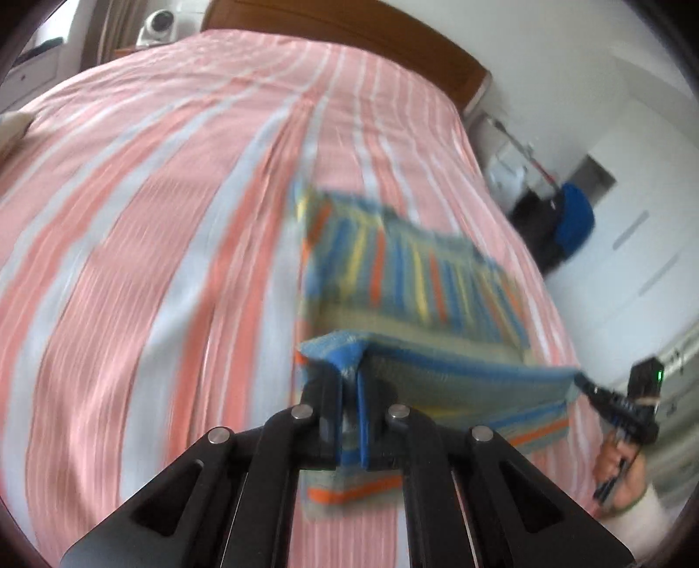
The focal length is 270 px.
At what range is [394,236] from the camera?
35.0 centimetres

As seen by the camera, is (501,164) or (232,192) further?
(501,164)

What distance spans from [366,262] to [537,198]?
190.7 centimetres

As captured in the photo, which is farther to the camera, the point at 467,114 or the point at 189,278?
the point at 467,114

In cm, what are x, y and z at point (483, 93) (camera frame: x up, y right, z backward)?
(127.0, 89.1, -124.2)

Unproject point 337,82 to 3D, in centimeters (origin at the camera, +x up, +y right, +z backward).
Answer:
(86.0, -3.5, -88.5)

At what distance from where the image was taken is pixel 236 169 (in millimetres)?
279

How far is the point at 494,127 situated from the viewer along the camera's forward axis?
1.347 meters

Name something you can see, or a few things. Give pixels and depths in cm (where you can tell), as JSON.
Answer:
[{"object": "pink-and-white striped bed", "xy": [144, 245], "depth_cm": 17.6}, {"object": "blue cloth", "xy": [571, 218], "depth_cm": 138.7}, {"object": "small striped garment", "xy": [410, 279], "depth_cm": 31.0}, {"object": "wooden headboard", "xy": [349, 26]}]

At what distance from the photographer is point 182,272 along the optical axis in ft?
0.603

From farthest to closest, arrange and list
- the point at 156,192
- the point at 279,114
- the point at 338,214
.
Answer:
the point at 279,114
the point at 338,214
the point at 156,192

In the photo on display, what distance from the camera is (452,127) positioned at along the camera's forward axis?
1.162 m

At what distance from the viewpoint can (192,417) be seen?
0.440 feet

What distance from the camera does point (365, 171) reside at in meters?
0.431

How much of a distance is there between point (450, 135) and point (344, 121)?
868 millimetres

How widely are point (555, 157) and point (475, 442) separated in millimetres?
2566

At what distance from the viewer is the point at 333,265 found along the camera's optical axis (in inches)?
10.40

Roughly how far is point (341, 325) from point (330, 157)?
0.996 ft
